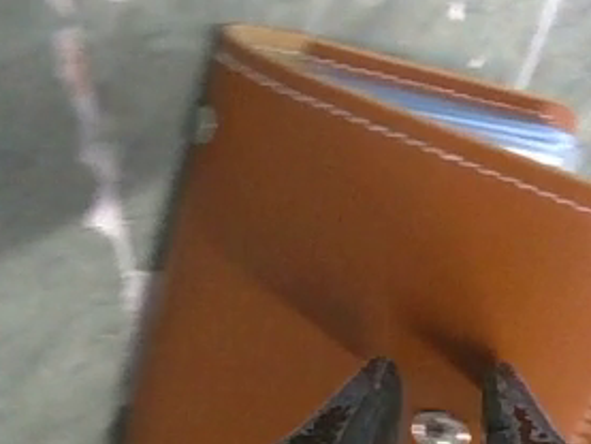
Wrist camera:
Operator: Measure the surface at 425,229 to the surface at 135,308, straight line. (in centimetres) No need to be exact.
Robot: Roughly 6 centimetres.
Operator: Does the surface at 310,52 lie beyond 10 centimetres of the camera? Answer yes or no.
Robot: yes
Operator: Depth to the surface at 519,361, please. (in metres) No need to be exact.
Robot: The surface at 519,361 sits about 0.14 metres away.
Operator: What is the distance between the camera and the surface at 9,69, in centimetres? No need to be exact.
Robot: It's about 13 centimetres away.
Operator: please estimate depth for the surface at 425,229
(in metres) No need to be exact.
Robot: 0.14 metres, roughly.
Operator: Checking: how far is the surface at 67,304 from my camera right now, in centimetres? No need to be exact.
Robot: Roughly 16 centimetres from the viewpoint.
